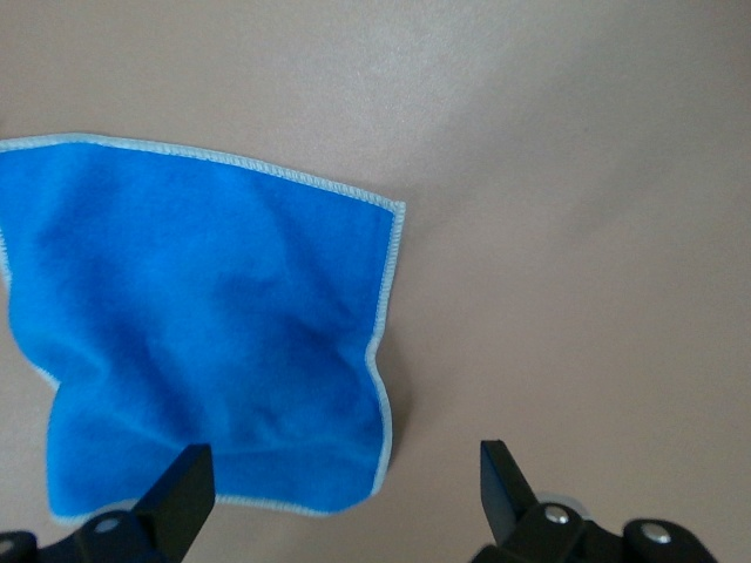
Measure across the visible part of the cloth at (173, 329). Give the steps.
True size ≈ 20.1 cm
Endpoints: (11, 329), (383, 329)
Size in pixels = 383 - 11 = 372 px
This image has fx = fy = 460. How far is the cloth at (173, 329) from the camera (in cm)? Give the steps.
Depth = focal length × true size / size in pixels = 460 × 20.1 / 372 = 24.9 cm
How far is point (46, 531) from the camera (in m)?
0.285
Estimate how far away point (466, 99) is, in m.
0.248
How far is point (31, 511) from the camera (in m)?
0.282
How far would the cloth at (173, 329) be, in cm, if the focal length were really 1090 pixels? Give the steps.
Depth = focal length × true size / size in pixels = 1090 × 20.1 / 372 = 58.9 cm
